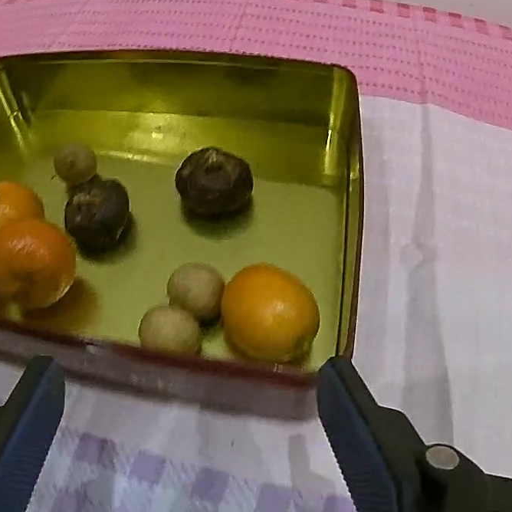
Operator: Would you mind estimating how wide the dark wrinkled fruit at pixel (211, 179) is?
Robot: Approximately 3.9 cm.
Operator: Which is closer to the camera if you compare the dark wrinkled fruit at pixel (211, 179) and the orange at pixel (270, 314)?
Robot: The orange.
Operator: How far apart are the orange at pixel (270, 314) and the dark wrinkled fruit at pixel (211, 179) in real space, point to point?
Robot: Approximately 8.4 cm.
